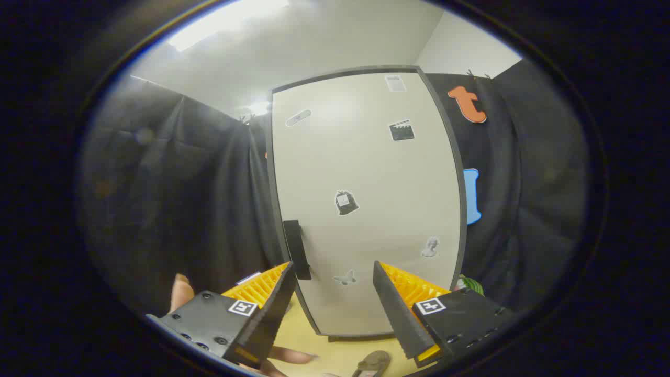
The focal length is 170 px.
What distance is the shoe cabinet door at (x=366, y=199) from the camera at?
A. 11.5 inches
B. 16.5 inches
A
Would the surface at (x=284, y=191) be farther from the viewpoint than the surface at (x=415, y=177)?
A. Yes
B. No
A
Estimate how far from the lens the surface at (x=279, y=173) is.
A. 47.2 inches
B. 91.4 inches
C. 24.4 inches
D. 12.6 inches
D
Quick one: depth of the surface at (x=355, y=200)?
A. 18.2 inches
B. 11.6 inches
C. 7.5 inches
B
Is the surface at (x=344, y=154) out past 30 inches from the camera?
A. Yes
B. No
B
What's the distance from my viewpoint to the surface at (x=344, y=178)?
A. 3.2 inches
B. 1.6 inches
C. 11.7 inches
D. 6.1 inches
C
